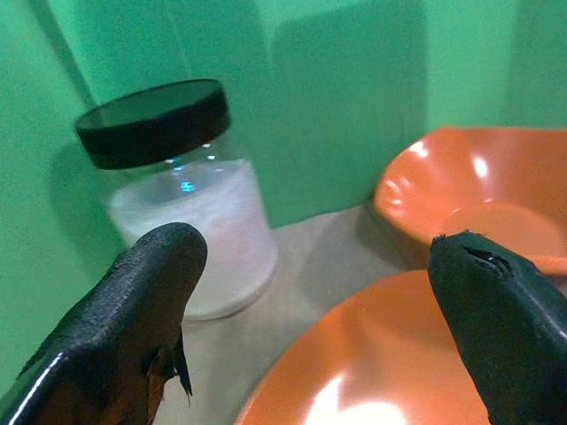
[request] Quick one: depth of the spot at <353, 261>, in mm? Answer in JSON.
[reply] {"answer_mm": 313}
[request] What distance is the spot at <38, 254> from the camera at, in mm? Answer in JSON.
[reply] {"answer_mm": 195}
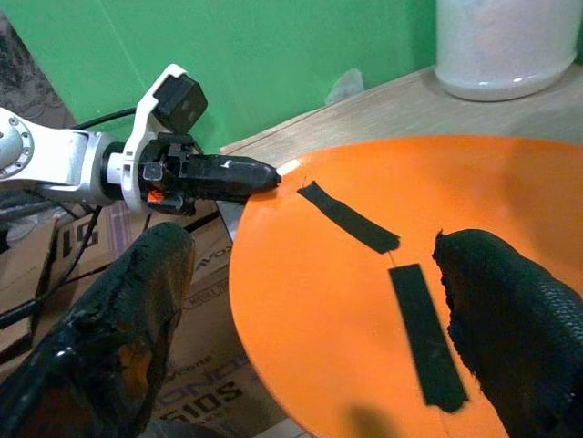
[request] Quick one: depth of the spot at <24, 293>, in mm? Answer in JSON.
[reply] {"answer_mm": 636}
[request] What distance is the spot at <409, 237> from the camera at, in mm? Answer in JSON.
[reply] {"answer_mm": 232}
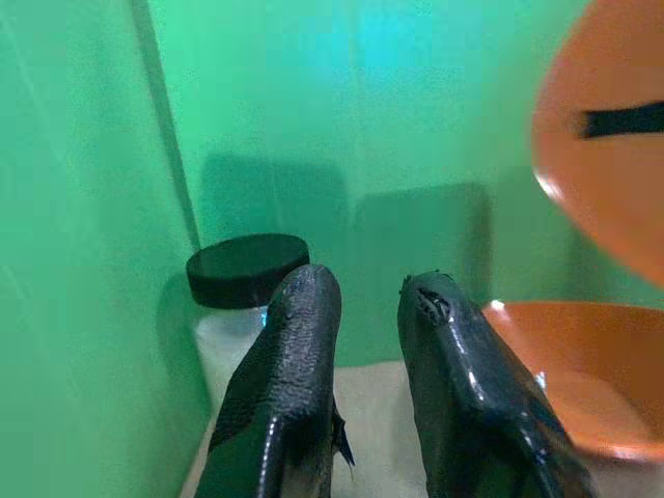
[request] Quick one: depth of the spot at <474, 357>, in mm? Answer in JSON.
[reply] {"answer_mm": 65}
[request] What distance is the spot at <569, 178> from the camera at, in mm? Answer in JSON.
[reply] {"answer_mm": 273}
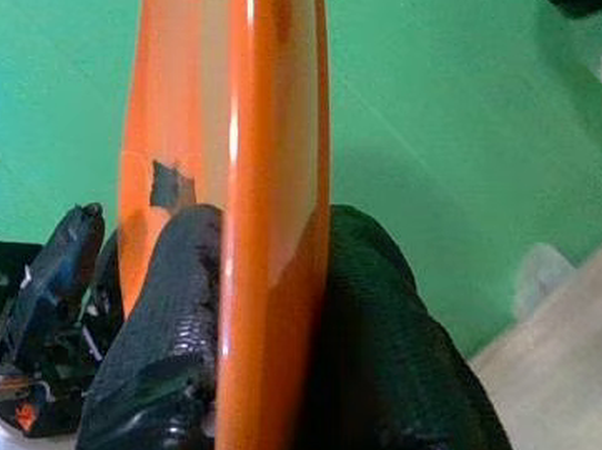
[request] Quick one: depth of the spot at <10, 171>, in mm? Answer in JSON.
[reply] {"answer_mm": 405}
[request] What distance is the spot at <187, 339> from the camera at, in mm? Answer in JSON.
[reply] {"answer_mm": 63}
